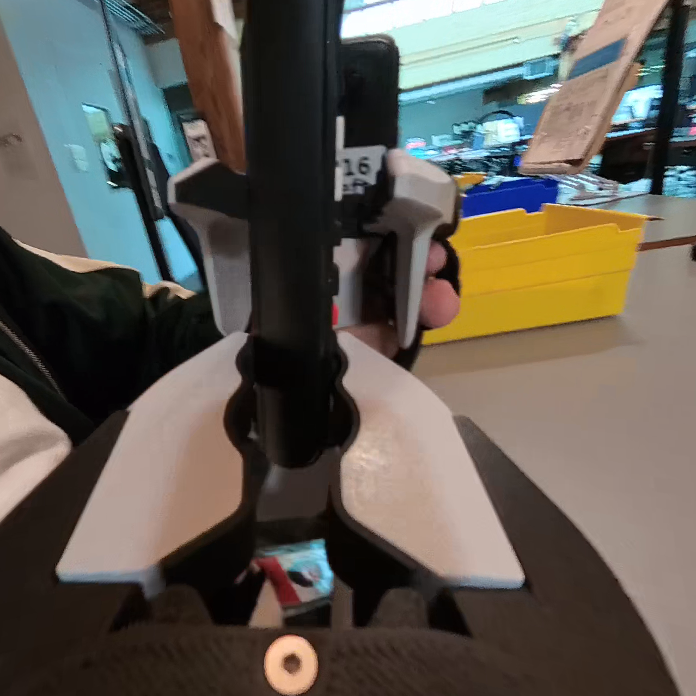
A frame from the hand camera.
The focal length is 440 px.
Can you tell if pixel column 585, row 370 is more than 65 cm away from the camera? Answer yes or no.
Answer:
No.
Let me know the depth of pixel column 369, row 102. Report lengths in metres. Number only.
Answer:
0.232
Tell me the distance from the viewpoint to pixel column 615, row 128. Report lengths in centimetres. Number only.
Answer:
494.0
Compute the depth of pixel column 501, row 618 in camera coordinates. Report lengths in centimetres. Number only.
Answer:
6.1
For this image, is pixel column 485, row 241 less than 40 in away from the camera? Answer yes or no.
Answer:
Yes.
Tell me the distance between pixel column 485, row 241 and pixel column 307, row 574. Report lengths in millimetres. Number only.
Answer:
535
